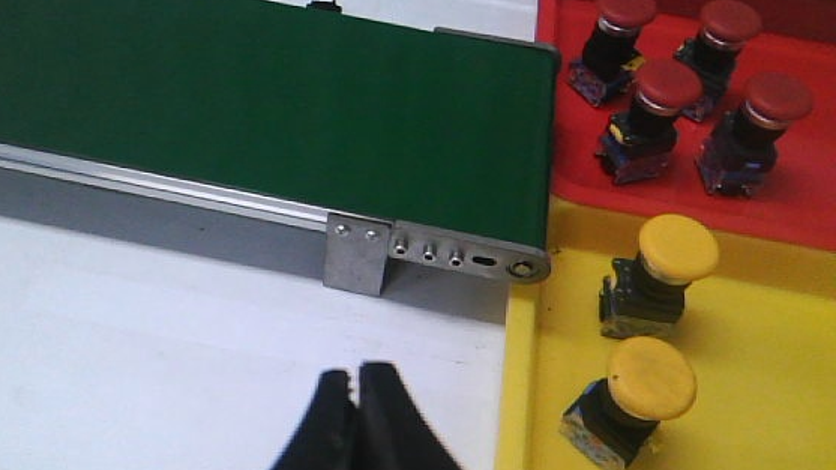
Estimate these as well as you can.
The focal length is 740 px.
Tell me how to nudge the arm so it's aiming right at the red button seen at column 628, row 6. Report lengths in cm. Round it. Use signs: + is right and up. [17, 3]
Straight-line distance, gripper fingertips to the small metal bracket seen at column 357, row 241? Report lengths in cm. Round it. 27
Ignoring left-right and up-down, how far ahead of the fingers along the gripper's pointing direction is the red button seen at column 628, row 6? Report lengths in cm. Round it. 39
Give the lateral move that would center the gripper on the yellow button seen at column 650, row 376. Report lengths in cm. Round it. Count right as positive. 12
find the forward offset of the yellow button seen at column 650, row 376 from the fingertips along the gripper's pointing direction
Report lengths in cm. Round it. 18
